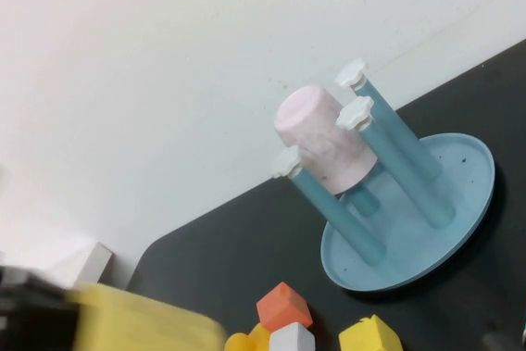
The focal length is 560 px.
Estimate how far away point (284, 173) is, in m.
0.437
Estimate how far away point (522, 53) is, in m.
0.590
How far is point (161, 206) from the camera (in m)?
0.920
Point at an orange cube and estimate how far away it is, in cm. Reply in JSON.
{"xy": [282, 307], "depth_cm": 50.9}
